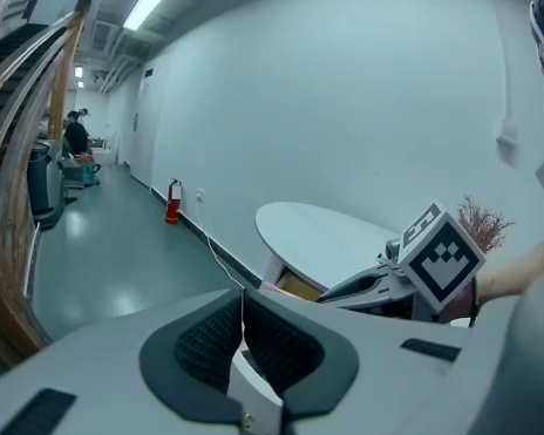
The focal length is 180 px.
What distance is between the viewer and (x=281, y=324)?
0.079 metres

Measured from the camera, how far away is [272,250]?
1.185 feet

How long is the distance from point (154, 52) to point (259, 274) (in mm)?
3876

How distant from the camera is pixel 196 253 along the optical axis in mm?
1454

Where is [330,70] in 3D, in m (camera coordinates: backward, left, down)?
(-0.773, -0.341, -0.771)

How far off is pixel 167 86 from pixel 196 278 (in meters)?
2.410

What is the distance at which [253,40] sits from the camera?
0.970 m

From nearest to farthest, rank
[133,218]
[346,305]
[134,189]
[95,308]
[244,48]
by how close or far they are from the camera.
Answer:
1. [346,305]
2. [95,308]
3. [244,48]
4. [133,218]
5. [134,189]

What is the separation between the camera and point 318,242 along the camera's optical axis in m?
0.461

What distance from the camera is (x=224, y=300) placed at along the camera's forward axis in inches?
3.63

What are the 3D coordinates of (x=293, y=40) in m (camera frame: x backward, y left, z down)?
(-0.825, -0.184, -1.101)

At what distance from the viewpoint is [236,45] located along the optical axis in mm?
1061

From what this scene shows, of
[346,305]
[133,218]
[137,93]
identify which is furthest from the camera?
[137,93]

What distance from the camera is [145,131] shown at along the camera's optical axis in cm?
217.3

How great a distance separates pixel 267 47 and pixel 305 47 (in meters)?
0.307

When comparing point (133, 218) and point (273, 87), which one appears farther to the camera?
point (133, 218)

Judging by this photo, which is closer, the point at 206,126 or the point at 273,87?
the point at 273,87

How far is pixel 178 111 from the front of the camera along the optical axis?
162.3cm

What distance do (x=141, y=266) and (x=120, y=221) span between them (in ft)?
2.557

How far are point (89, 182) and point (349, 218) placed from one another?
3224mm

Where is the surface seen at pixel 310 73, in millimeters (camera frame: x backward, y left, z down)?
(-833, -245, -807)

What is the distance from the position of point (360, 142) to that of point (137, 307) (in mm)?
1496

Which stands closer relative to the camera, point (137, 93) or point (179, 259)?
point (179, 259)
